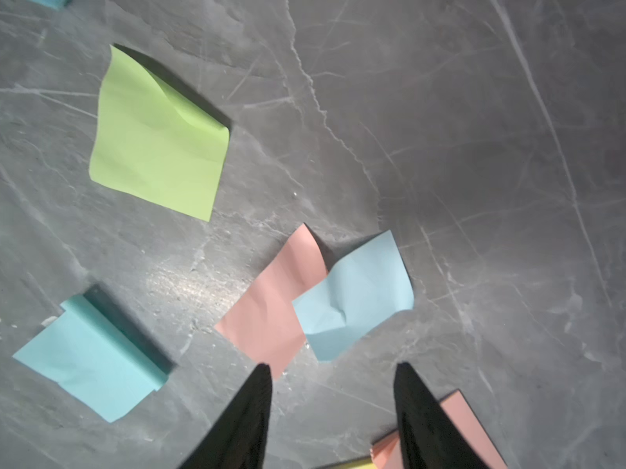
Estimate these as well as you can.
Prompt: For an arm entering from the left edge of the camera's view, which of the green page at x=161, y=145 or the pink page at x=260, y=326 is first in line?
Response: the green page

Prompt: Which direction, right or left, do you sweep the green page at x=161, y=145 to get it farther from the gripper, as the camera sees it?
Response: left

Prompt: Quick one: tapping the blue page at x=365, y=290 to move it farther from the pink page at x=260, y=326. right or left side, as seen in the image?
Response: left

